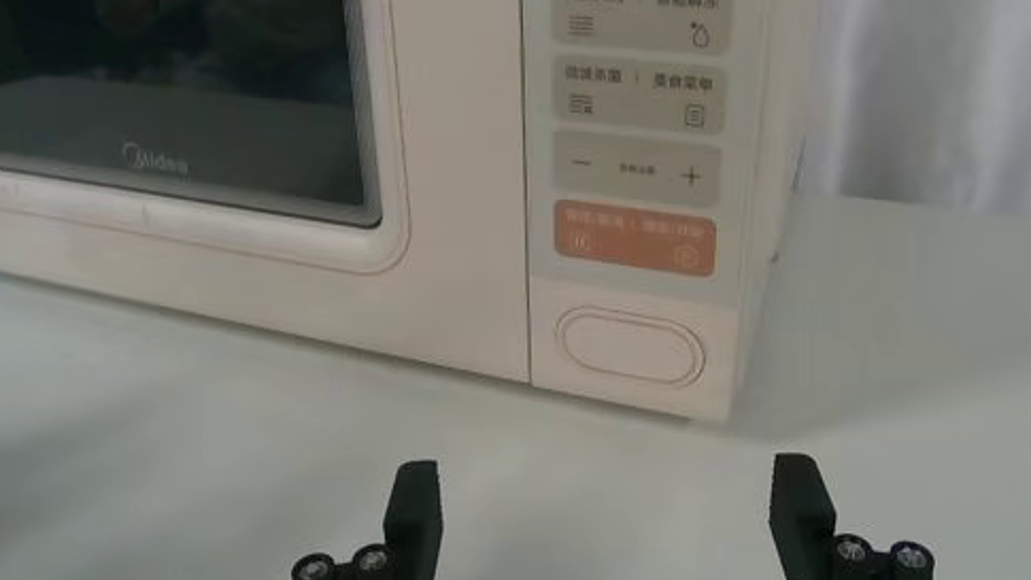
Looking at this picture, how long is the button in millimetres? 56mm
